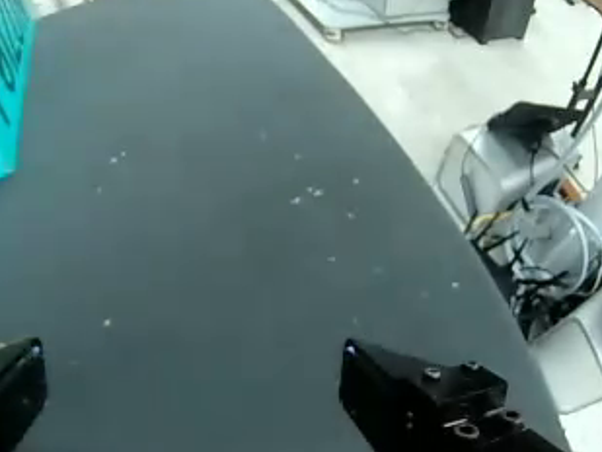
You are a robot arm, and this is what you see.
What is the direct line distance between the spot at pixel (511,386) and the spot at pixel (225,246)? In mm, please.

About 252 mm.

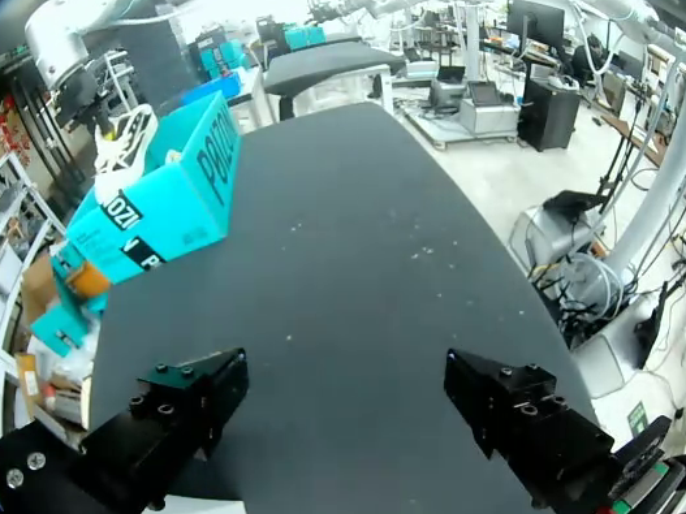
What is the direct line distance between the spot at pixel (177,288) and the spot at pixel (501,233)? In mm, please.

About 1376 mm.

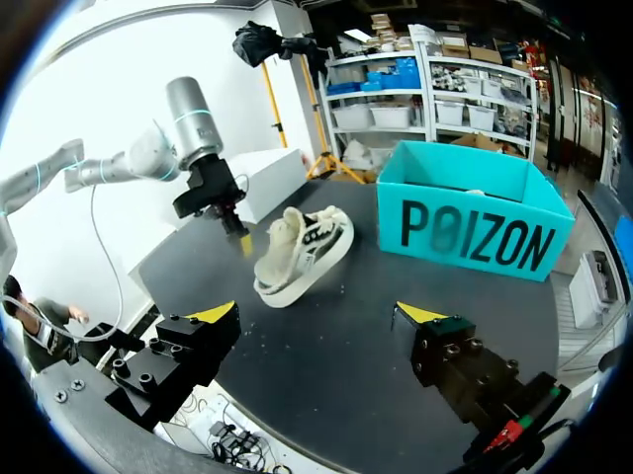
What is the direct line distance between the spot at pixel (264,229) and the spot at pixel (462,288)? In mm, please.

About 515 mm.

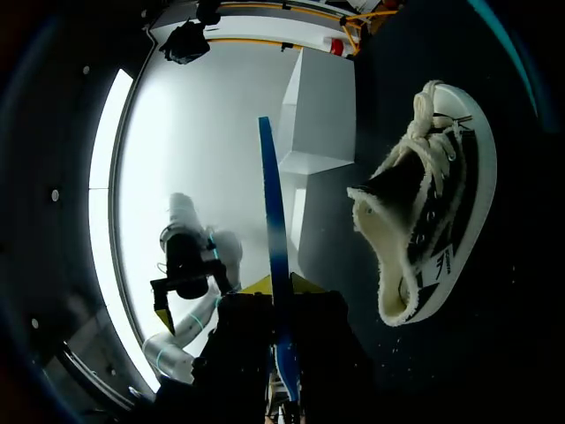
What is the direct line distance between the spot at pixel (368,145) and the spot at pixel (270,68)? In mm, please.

About 1729 mm.

